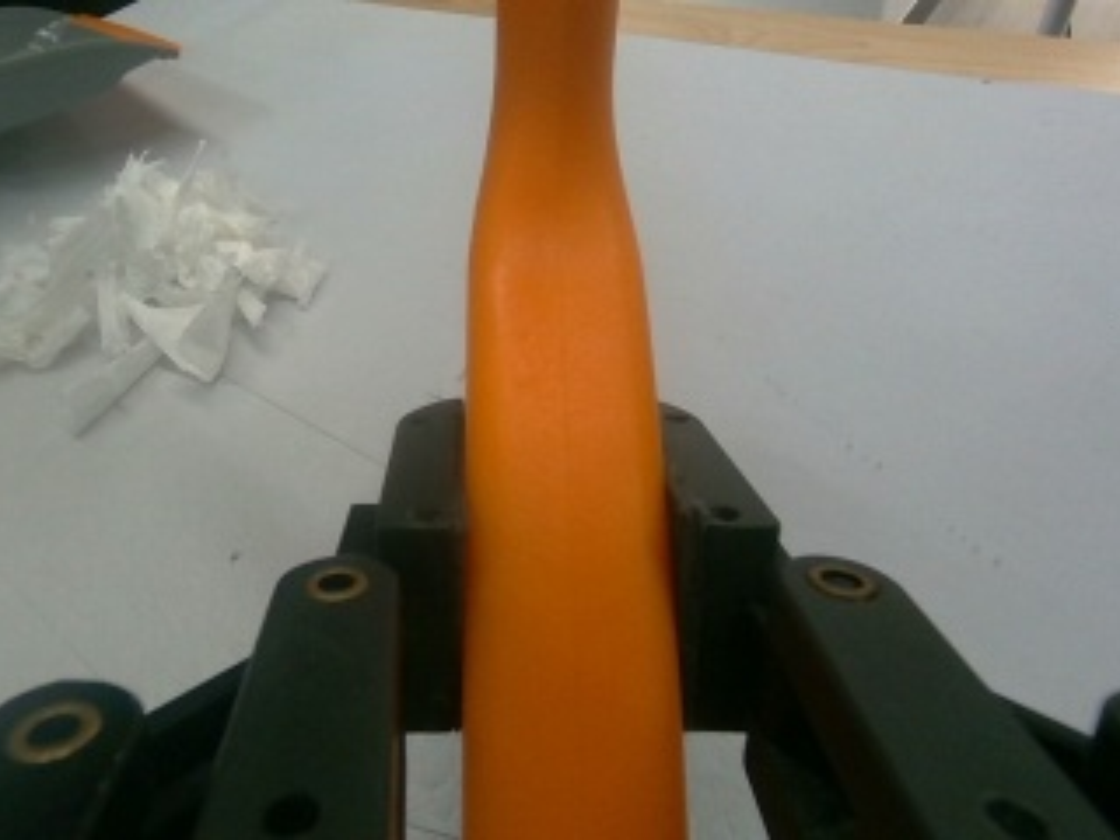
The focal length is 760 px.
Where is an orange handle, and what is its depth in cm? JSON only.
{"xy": [572, 628], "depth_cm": 7.7}
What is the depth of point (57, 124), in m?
0.451
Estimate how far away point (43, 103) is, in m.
0.383
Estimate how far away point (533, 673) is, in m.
0.076
